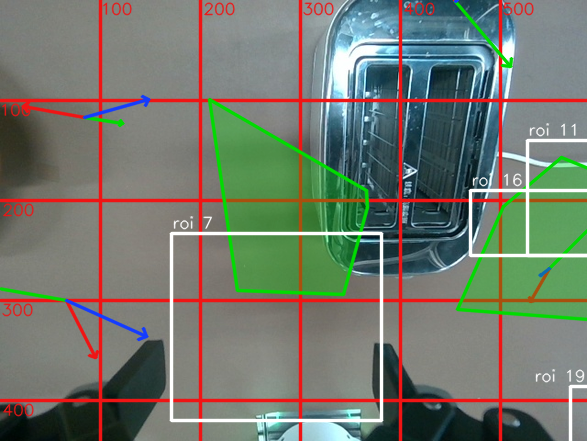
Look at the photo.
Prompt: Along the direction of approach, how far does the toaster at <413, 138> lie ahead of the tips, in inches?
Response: In the pointing direction, the distance still to close between the jaws and the toaster at <413, 138> is 6.1 inches.

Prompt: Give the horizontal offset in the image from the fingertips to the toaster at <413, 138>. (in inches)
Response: The side offset from the fingertips to the toaster at <413, 138> works out to 4.5 inches right.

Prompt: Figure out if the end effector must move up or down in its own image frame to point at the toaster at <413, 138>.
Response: In my own camera frame, to point at the toaster at <413, 138> I have to go up.

